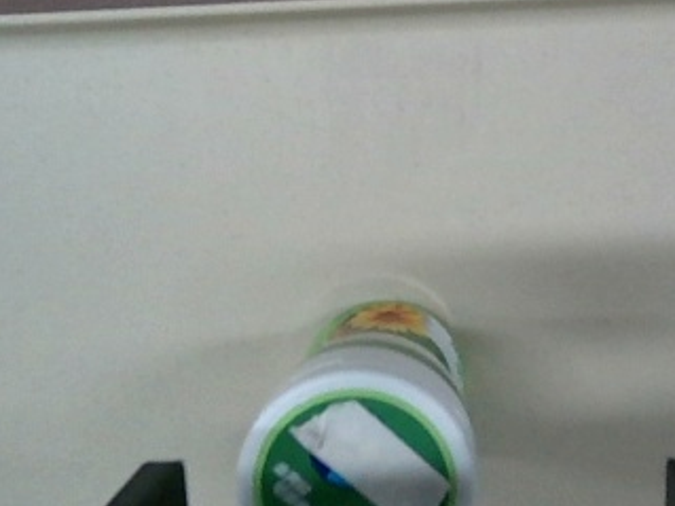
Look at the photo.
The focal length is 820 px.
> Say how far the cream tray at column 73, row 164 is from the green gum at column 358, row 492. No need to be exact.
150 millimeters.
> Say how far point column 22, row 492 is from point column 498, row 305. No need to be exact.
168 millimeters.
> Say how far point column 299, row 346 is from point column 633, row 43. No need to be exact.
146 millimeters.
